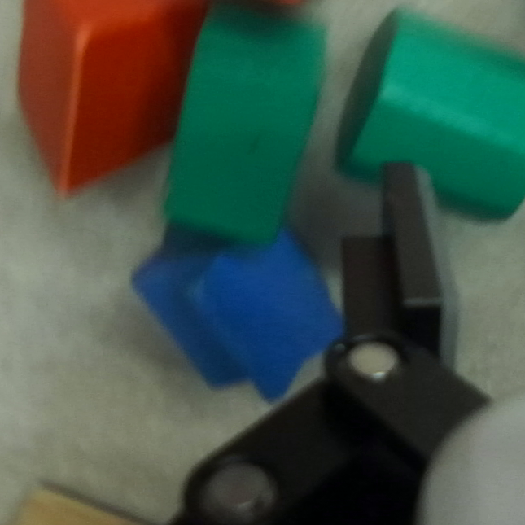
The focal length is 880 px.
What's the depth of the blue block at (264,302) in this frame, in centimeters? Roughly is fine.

22 centimeters

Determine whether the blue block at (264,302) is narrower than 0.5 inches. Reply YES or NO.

NO

